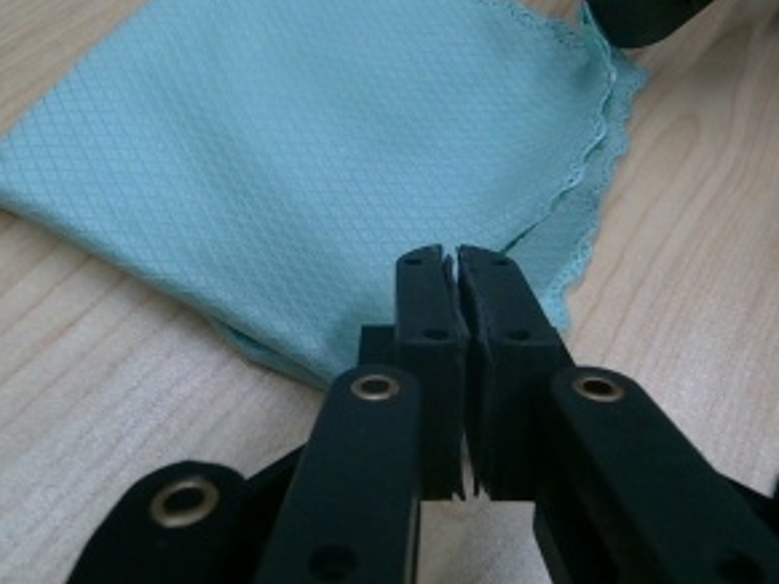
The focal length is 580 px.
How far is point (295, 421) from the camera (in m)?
0.111
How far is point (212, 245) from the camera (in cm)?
10.8
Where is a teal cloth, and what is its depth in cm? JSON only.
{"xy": [333, 113], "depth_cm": 13.5}
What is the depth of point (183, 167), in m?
0.125
